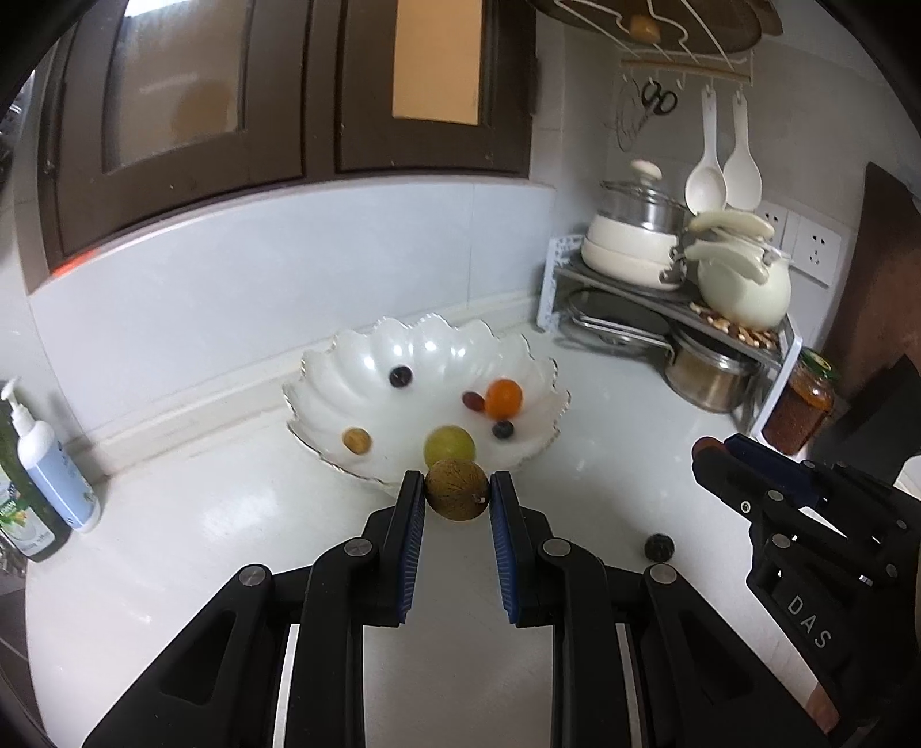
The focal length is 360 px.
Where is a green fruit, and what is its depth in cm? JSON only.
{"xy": [449, 446], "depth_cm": 31.0}
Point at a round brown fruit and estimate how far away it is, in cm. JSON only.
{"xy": [457, 498], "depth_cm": 11.5}
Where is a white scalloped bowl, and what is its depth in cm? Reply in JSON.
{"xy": [322, 369], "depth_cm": 39.1}
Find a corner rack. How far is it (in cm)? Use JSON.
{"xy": [678, 300], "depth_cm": 42.9}
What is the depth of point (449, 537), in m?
0.286
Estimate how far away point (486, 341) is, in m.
0.455
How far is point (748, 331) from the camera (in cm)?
37.1
